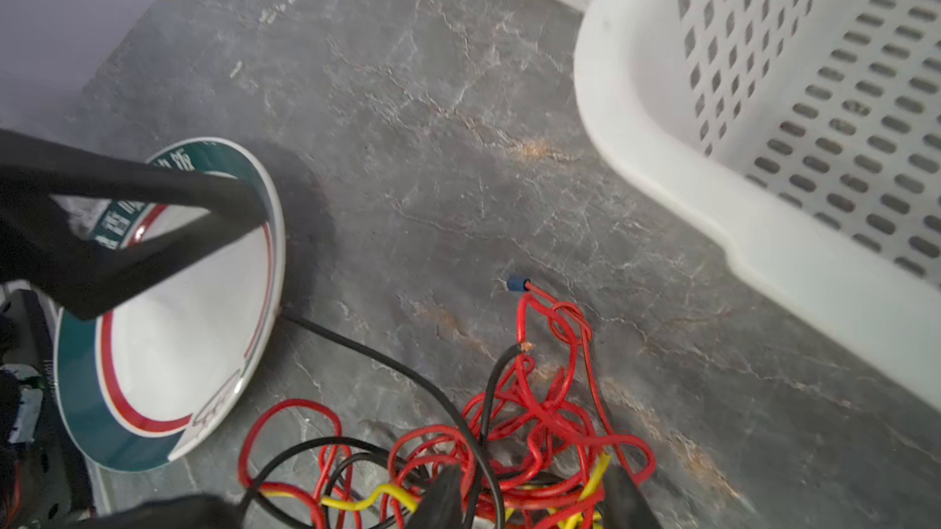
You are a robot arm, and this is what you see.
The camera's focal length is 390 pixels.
If the plate at pixel (153, 367) were pushed to the white basket at pixel (837, 75), would it move closer to the viewer or farther from the viewer?
Closer.

Answer right or left: which side of the white basket at pixel (837, 75) is the gripper on in the image?
Left.

The gripper should back off from the plate at pixel (153, 367); which way should it move sideways?
Right.

To get the white basket at pixel (837, 75) onto the plate at pixel (153, 367), is the required image direction down or up?
Down.

